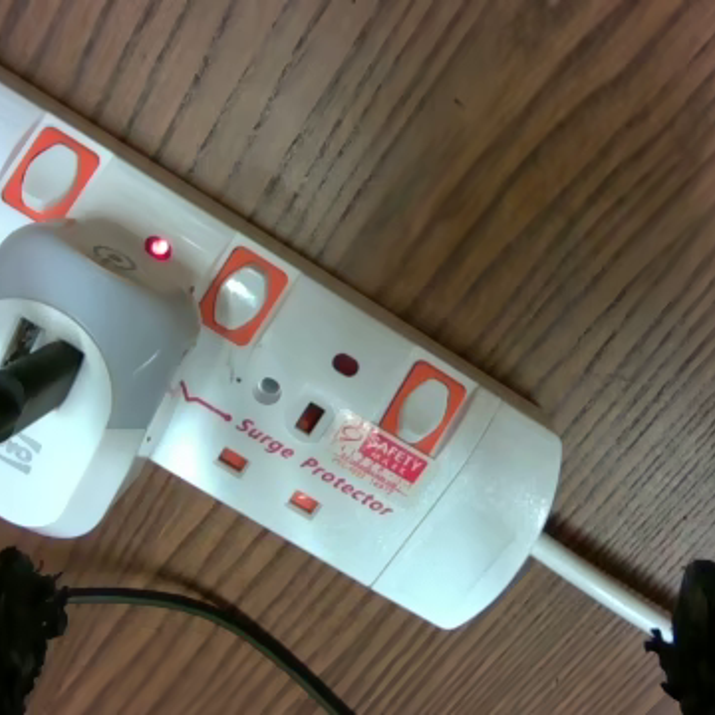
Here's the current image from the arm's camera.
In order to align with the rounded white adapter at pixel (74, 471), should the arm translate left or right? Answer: I'm going with left.
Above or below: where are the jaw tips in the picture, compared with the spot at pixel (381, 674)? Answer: The jaw tips appear above the spot at pixel (381, 674) in the picture.
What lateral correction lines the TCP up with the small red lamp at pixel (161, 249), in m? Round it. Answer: Roughly 0.05m to the left.
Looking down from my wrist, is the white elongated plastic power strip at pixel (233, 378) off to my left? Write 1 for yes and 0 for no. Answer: 1
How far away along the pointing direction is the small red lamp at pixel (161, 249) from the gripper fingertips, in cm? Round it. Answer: Roughly 8cm.
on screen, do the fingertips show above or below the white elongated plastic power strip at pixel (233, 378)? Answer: The fingertips appear below the white elongated plastic power strip at pixel (233, 378) in the 2D image.
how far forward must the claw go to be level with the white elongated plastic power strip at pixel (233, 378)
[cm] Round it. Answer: The white elongated plastic power strip at pixel (233, 378) is 7cm ahead.
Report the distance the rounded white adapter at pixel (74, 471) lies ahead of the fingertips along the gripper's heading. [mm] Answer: 42mm.
